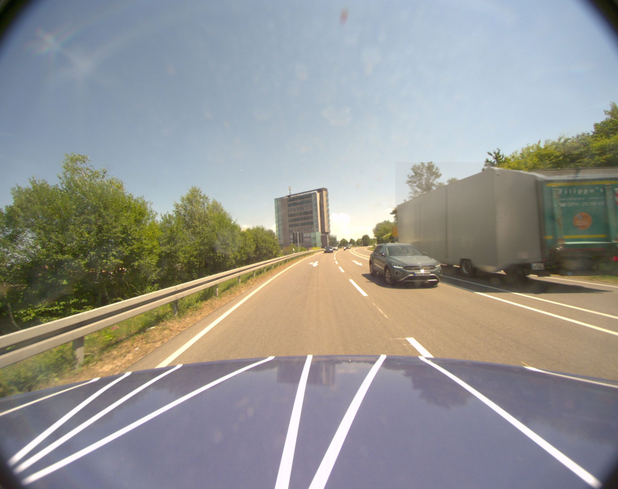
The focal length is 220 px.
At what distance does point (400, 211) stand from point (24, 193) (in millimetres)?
32546

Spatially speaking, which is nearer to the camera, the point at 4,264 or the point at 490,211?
the point at 490,211

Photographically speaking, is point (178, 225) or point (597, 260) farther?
point (178, 225)

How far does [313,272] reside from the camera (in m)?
13.8

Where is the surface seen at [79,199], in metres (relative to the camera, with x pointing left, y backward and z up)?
(12.96, -12.19, 2.65)

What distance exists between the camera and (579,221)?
5.16m

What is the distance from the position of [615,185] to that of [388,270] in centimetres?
592

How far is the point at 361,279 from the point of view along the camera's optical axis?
35.1ft

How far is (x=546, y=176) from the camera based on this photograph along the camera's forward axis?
230 inches

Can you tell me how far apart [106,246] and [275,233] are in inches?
1642

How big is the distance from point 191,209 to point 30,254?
13.4 metres

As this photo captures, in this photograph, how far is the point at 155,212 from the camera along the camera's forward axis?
1550cm

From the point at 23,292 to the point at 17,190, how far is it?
486 centimetres

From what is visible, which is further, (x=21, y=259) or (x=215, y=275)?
(x=215, y=275)

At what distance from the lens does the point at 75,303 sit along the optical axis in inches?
441

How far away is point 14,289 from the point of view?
10704 millimetres

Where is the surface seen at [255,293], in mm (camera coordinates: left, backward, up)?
(1981, -7932, -1700)

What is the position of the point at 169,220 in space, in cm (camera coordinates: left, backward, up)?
(1310, -2022, 249)

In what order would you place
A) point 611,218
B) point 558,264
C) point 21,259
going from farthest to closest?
point 21,259 > point 558,264 > point 611,218

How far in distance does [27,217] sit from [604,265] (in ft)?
67.3

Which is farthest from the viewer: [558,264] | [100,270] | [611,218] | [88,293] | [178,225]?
[178,225]

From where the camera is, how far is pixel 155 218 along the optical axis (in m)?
15.6

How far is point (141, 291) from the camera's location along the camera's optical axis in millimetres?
16752
